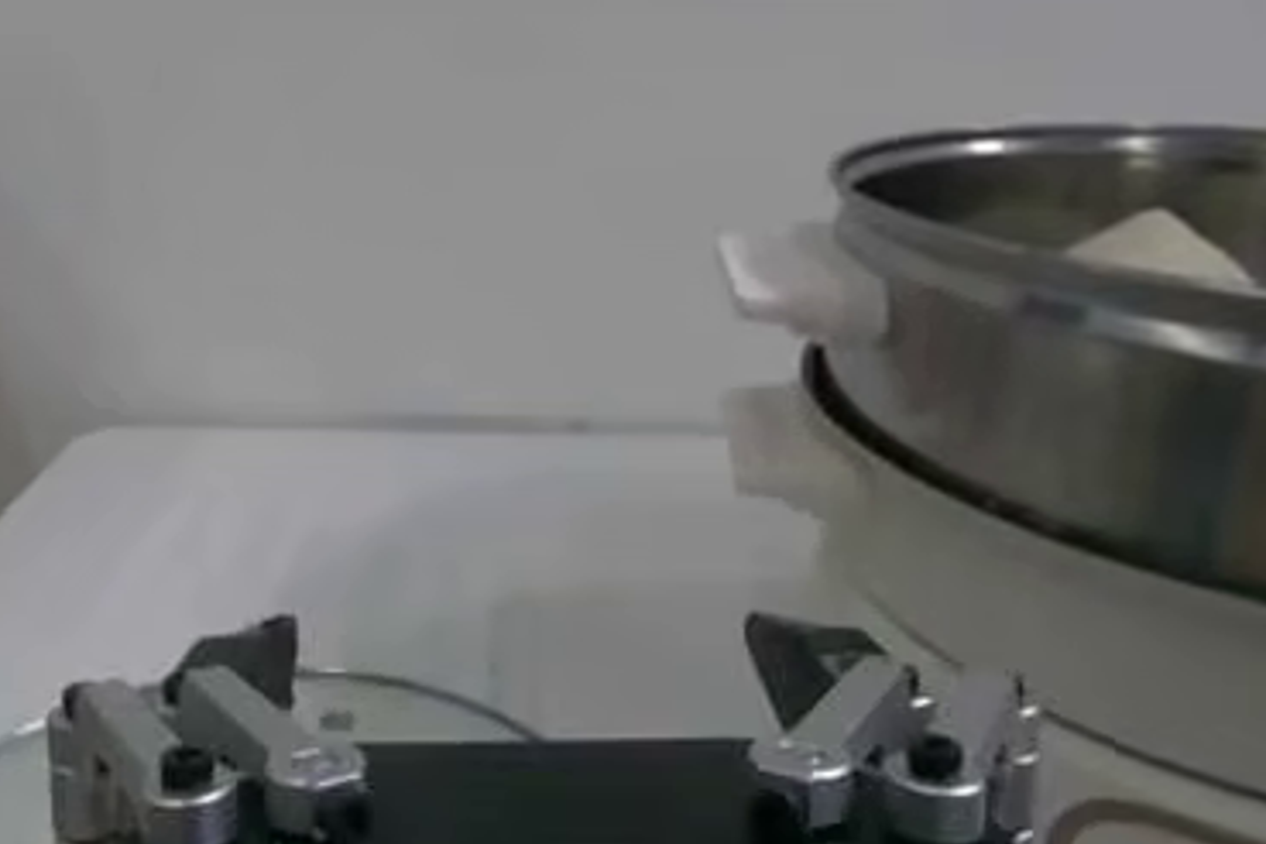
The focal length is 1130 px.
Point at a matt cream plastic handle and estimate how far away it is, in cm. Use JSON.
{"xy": [794, 279], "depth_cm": 34.6}
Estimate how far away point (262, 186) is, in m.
0.692
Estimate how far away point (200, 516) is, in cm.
62.2
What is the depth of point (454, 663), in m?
0.492
